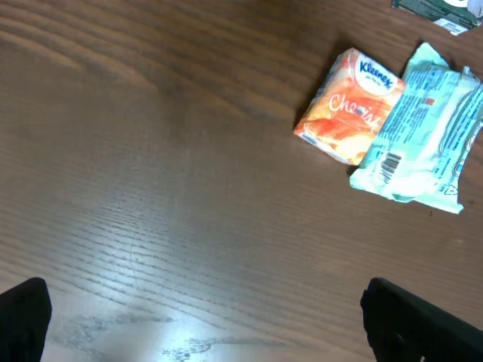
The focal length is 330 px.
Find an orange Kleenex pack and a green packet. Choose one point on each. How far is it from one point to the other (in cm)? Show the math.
Orange Kleenex pack: pixel (358, 95), depth ≈ 24.0 cm
Green packet: pixel (410, 169), depth ≈ 24.8 cm
Offset across the image ≈ 7.0 cm
Depth offset = 24.8 - 24.0 = 0.8 cm
Distance = sqrt(offset across the image^2 + depth offset^2) = sqrt(7.0^2 + 0.8^2) = 7.0 cm
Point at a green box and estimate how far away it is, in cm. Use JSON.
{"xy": [446, 16], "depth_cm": 25.4}
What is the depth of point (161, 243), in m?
0.271
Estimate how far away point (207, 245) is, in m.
0.275
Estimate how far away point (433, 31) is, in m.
0.272
